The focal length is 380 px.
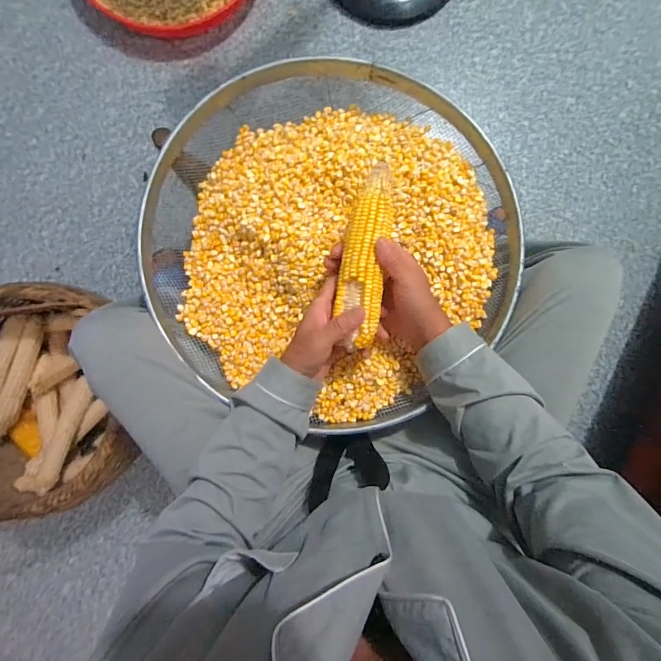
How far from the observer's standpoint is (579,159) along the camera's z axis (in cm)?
91.4

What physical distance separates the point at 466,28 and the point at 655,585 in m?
1.120

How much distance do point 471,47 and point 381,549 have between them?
3.583 feet

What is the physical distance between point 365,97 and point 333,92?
0.266ft

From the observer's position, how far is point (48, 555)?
87.6cm

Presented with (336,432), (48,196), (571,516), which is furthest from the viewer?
(48,196)

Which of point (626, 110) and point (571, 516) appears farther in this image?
point (626, 110)

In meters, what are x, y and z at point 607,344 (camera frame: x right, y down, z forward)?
(0.675, 0.035, 0.922)

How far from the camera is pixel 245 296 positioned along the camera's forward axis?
541 millimetres

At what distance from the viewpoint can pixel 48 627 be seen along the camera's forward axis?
2.824ft

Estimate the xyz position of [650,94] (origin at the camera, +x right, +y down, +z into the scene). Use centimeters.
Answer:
(77.3, -57.1, 91.2)

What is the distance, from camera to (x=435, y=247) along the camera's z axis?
0.516 m

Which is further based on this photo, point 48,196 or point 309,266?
point 48,196

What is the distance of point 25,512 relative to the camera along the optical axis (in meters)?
0.572

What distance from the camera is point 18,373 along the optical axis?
72.0 centimetres

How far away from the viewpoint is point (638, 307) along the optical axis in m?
0.919

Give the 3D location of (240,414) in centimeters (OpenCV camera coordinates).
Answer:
(-10.4, 9.8, 44.0)

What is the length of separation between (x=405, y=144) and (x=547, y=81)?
2.097ft

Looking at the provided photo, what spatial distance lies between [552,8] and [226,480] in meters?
1.240

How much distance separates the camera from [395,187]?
522mm

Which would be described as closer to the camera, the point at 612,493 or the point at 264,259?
the point at 612,493

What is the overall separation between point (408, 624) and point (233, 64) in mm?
1111

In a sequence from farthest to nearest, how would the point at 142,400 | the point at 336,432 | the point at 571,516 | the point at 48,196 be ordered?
the point at 48,196, the point at 336,432, the point at 142,400, the point at 571,516
